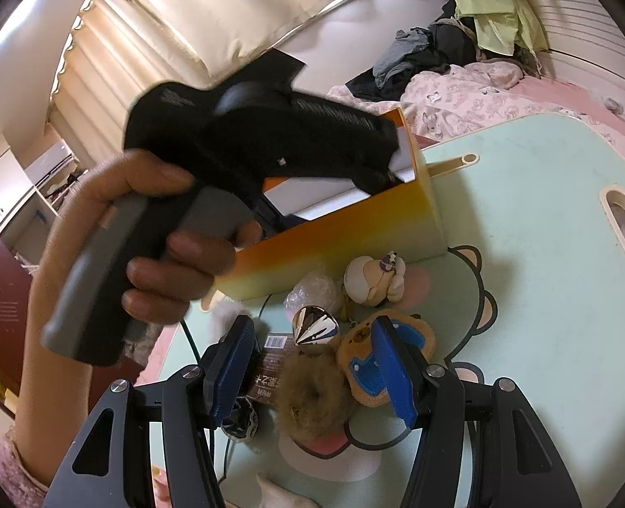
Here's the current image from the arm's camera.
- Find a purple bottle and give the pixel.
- The camera can't see the purple bottle from here.
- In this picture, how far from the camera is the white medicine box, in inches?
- This photo doesn't show any white medicine box.
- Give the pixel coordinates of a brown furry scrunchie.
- (312, 410)
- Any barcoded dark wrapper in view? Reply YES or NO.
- YES
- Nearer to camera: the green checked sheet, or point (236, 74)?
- I can't find the green checked sheet in this picture.
